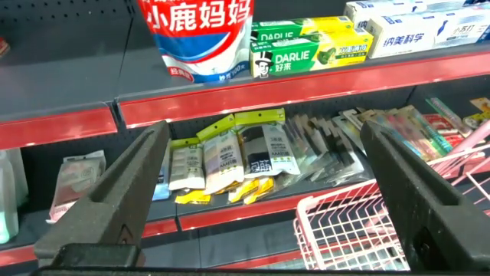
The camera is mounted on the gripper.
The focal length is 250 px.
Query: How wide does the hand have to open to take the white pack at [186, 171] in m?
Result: 0.082 m.
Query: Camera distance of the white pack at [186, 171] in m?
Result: 0.679 m.
